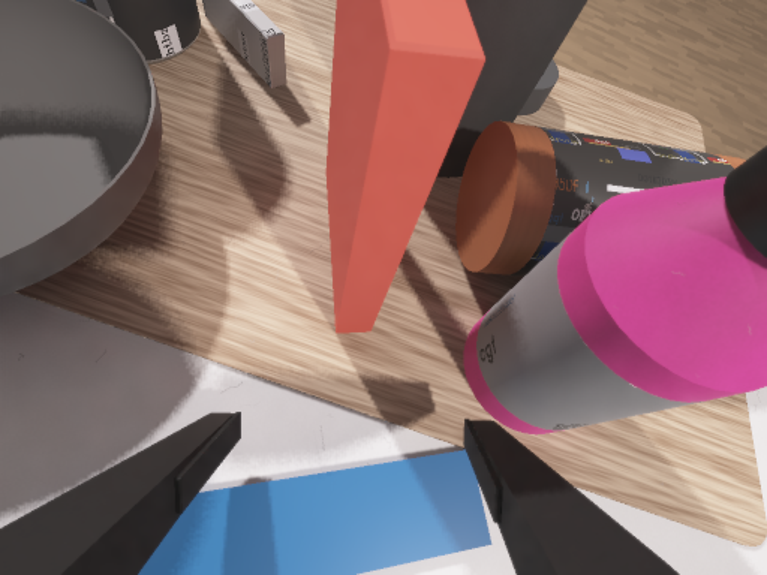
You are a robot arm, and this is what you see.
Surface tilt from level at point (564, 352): 90°
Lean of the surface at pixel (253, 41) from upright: 0°
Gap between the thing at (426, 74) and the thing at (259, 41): 67mm
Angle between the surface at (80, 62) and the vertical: 36°
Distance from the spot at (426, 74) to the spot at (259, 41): 186mm
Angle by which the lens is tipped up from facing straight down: 28°
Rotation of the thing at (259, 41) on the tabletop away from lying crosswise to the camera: 50°
